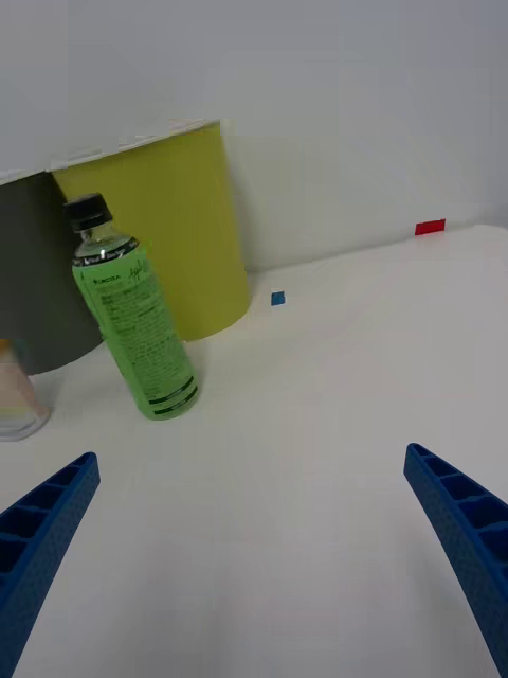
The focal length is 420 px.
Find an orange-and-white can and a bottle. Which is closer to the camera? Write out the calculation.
Orange-and-white can: pixel (16, 397), depth ≈ 41.4 cm
Bottle: pixel (132, 318), depth ≈ 34.3 cm
Depths: 34.3 < 41.4
Answer: bottle
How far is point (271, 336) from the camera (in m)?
0.48
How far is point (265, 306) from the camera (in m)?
0.56
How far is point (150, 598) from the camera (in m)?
0.25
